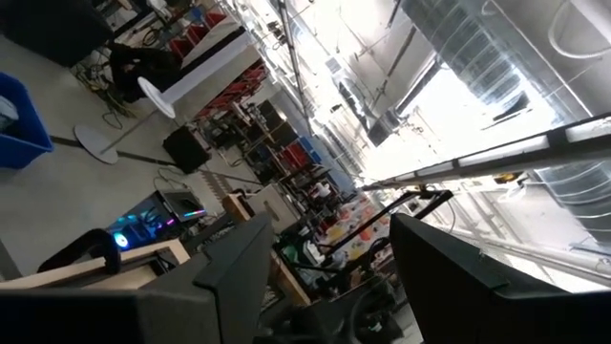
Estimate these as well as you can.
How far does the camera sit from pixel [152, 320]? About 4 cm
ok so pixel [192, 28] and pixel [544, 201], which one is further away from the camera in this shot Pixel [192, 28]
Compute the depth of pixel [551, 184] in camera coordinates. About 227 cm
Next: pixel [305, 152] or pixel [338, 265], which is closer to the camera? Pixel [338, 265]
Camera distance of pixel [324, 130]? About 524 cm
